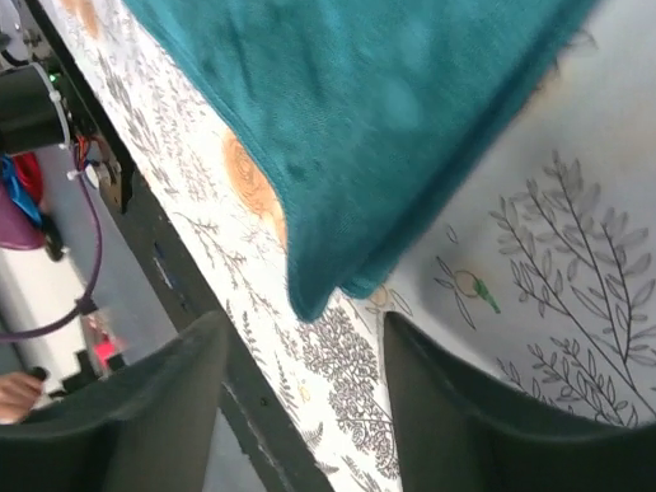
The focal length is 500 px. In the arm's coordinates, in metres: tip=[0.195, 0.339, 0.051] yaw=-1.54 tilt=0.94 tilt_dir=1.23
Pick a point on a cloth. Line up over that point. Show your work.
Cloth: pixel (365, 71)
Going straight down, the gripper lands at: (326, 311)
Offset right in the image ≈ -0.008 m (measured parallel to the ground, though from here the point appears right of the landing spot)
Offset up in the image ≈ 0.067 m
Image right, in the arm's axes = (cos(yaw), sin(yaw)) = (cos(-1.54), sin(-1.54)) = (0.031, -1.000)
Image up, in the arm's axes = (-sin(yaw), cos(yaw)) = (1.000, 0.031)
Move = offset right · image right + offset up · image up = -0.008 · (0.031, -1.000) + 0.067 · (1.000, 0.031) = (0.067, 0.010) m
New position = tip + move = (0.195, 0.339) + (0.067, 0.010) = (0.262, 0.349) m
Distance to move = √(0.067² + 0.010²) = 0.068 m
Lined up before moving (within 0.02 m)? 0.068 ≥ 0.02, so no
